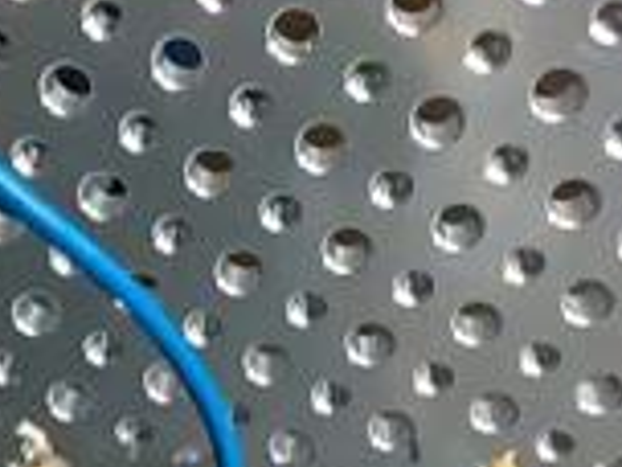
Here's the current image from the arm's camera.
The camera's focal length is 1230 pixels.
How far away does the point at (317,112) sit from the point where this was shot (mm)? About 213 mm from the camera.
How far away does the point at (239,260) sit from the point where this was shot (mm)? About 232 mm from the camera.
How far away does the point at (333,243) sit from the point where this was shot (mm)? About 230 mm from the camera.
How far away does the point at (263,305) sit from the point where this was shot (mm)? About 229 mm from the camera.
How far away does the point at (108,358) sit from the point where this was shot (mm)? About 236 mm from the camera.
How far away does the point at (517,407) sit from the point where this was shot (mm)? About 239 mm from the camera.
